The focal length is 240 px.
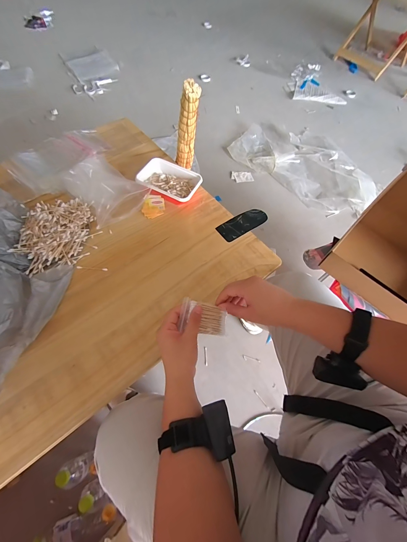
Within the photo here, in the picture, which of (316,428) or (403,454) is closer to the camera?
(403,454)

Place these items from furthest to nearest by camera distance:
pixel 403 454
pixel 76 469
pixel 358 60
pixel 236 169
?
1. pixel 358 60
2. pixel 236 169
3. pixel 76 469
4. pixel 403 454

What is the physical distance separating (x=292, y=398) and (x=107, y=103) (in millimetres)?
2016

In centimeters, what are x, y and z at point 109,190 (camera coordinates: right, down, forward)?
(-23.9, -20.4, 61.9)

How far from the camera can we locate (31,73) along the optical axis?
68.23 inches

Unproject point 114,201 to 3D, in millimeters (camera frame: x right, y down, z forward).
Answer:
(-233, -182, 639)

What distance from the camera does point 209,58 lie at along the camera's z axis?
1.91 m

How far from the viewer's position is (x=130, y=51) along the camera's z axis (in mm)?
1895

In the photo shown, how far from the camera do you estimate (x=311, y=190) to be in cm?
142.9

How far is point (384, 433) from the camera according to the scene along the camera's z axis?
11.94 inches

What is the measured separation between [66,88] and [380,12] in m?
2.24

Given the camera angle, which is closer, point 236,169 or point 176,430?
point 176,430

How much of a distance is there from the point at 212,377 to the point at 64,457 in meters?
0.56

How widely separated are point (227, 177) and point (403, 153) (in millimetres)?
1183

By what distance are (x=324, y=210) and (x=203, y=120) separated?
3.556ft

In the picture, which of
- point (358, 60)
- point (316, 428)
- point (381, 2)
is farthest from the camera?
point (358, 60)

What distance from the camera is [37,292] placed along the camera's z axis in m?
0.48

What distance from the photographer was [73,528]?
69.2 cm

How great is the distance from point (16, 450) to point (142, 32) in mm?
2792

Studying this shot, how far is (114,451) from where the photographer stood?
0.41 meters

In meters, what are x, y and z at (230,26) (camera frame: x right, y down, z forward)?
(0.234, -2.090, 2.083)

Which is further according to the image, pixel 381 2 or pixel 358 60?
pixel 358 60

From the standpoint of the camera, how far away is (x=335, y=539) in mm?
236
